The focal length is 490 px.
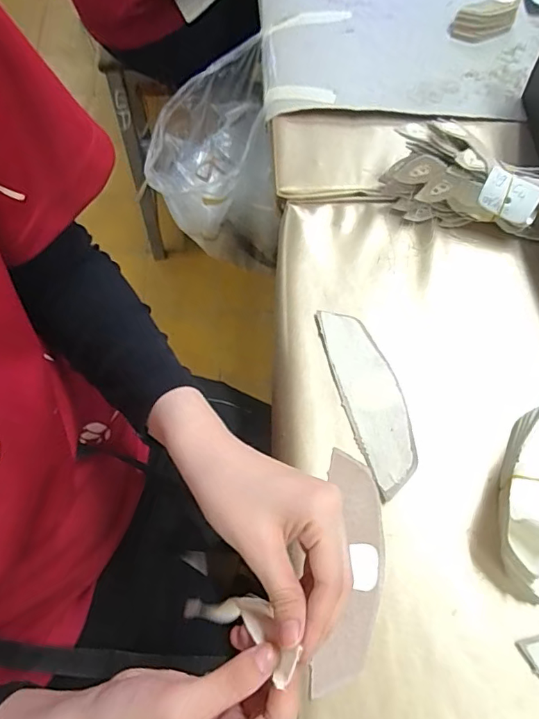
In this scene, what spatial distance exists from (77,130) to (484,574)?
1.357 ft

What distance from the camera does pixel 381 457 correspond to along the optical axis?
40.0 centimetres

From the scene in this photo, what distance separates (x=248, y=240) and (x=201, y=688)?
2.059 feet

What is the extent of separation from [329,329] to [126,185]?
99.0 cm

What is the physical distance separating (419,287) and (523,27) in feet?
1.183

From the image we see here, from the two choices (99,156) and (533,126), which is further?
(533,126)

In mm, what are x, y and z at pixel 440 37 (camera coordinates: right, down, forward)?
(207, -366, 585)

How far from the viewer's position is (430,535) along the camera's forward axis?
0.370m

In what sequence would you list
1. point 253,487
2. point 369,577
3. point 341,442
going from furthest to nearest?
point 341,442 > point 369,577 > point 253,487

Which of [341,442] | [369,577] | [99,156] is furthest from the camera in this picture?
[341,442]

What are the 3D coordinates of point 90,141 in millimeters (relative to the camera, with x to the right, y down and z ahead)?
(-103, -127, 320)

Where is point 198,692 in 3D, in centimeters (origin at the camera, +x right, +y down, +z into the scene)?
(-3.2, 16.6, 23.1)

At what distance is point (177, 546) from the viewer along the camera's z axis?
0.533 metres

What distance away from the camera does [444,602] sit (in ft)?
1.147

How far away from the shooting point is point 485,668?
0.329m

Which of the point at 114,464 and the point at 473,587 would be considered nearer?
the point at 473,587

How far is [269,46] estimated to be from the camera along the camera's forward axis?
1.939ft

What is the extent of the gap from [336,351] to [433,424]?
108 millimetres

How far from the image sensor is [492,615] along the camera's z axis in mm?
343

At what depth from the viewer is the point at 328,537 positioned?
0.251m

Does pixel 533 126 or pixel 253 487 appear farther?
pixel 533 126

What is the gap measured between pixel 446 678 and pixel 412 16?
69.5 centimetres

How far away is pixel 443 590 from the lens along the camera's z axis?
353 mm
